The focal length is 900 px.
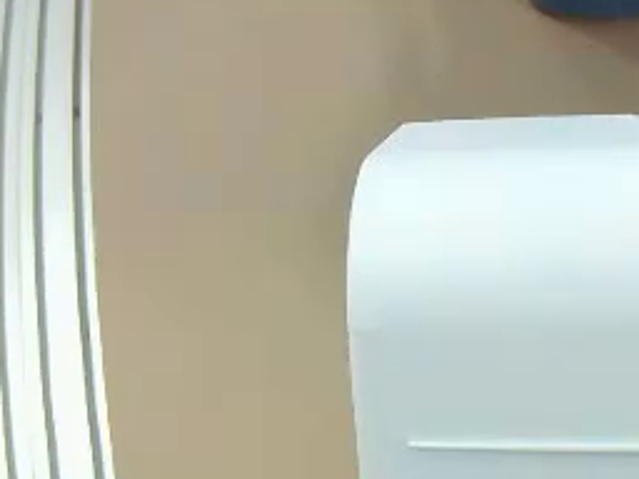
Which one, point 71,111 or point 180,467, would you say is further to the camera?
point 71,111

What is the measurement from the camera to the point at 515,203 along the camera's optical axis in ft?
0.31

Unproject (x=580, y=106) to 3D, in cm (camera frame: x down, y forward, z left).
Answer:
(-7.3, 46.6, -13.7)

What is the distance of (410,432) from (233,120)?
1.264ft

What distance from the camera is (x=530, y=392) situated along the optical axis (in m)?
0.10

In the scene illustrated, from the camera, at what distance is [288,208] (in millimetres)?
452

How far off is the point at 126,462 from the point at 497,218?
351 mm

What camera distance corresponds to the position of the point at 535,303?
0.09 meters

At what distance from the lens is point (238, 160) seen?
0.46m

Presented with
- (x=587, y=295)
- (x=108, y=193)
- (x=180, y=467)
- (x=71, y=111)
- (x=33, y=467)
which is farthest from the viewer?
(x=71, y=111)

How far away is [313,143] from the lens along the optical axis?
0.47 metres

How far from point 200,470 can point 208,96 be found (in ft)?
0.64

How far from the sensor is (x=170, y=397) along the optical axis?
16.55 inches

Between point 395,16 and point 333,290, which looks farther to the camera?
point 395,16

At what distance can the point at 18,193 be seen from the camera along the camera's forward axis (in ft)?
2.07

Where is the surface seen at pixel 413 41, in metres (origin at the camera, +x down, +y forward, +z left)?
(-0.108, 0.485, -0.049)

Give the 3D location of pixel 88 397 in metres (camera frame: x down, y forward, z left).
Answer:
(0.099, 0.572, 0.152)

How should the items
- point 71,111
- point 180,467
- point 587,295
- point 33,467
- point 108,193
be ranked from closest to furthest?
point 587,295 < point 180,467 < point 108,193 < point 33,467 < point 71,111

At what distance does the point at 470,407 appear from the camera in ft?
0.32

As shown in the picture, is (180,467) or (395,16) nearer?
(180,467)

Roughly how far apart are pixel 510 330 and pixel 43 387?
532 millimetres
